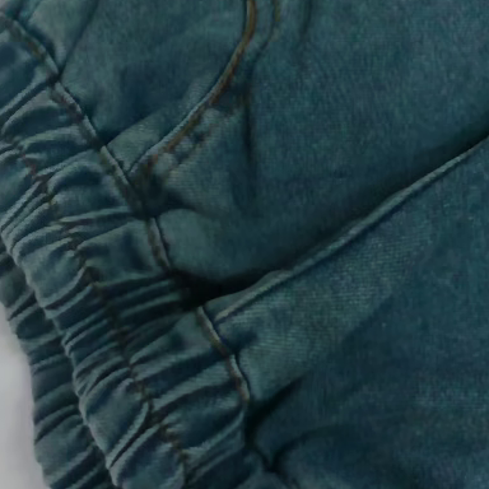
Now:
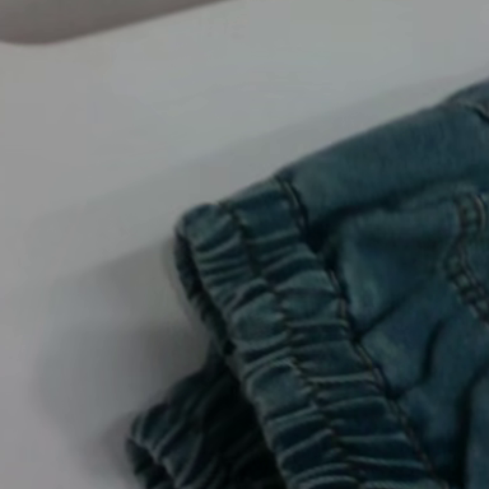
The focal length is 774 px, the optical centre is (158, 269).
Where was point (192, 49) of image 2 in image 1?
out of view
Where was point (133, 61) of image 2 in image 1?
out of view
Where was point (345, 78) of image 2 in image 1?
out of view
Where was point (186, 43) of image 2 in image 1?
out of view
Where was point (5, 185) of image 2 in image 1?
out of view
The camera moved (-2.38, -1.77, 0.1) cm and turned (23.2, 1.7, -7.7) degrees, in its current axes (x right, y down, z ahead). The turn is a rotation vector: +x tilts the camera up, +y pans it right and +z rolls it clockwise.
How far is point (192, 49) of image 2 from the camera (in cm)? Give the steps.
Match in image 1: out of view, so can't triangulate
Depth by eye ≈ 34.3 cm
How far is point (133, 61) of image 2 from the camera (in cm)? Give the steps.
Match in image 1: out of view, so can't triangulate
Depth by eye ≈ 34.0 cm
